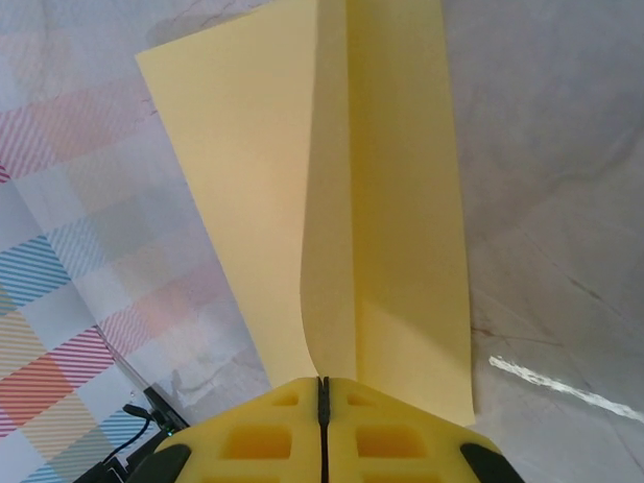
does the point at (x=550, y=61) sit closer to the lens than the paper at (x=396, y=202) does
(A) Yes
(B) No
A
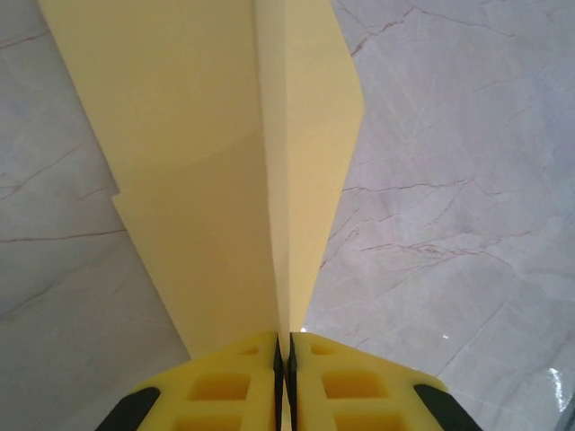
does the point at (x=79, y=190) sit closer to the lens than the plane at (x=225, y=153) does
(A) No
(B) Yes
B
